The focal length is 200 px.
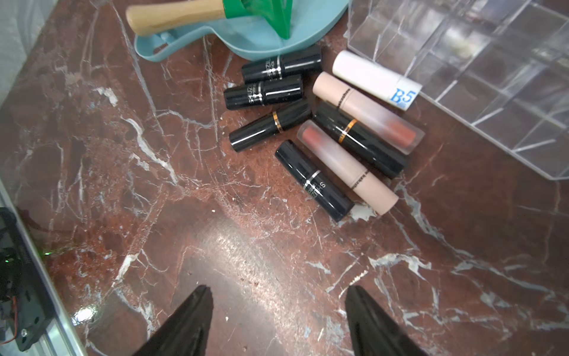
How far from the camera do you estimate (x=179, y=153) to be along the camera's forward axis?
0.228 meters

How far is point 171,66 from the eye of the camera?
24.2 centimetres

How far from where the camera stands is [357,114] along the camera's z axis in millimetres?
159

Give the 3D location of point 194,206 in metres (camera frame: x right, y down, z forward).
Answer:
(-0.090, 0.027, 0.216)

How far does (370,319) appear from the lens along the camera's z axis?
0.238 ft

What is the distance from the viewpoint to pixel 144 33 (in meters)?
0.187

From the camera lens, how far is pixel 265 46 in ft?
0.648

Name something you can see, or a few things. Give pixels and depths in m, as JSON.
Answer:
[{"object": "marble table", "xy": [235, 247], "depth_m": 0.199}]

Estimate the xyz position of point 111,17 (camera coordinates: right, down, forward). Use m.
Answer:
(-0.237, -0.214, 0.284)

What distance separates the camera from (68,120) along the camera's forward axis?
294 millimetres

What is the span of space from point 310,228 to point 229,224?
8.1cm

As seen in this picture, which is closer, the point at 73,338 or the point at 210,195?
the point at 210,195

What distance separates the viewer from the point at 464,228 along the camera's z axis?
0.479ft

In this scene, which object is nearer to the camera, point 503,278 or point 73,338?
point 503,278

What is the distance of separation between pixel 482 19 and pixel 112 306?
1.441 ft

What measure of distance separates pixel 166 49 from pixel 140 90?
0.091m

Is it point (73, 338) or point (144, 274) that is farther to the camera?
point (73, 338)

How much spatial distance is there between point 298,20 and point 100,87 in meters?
0.281
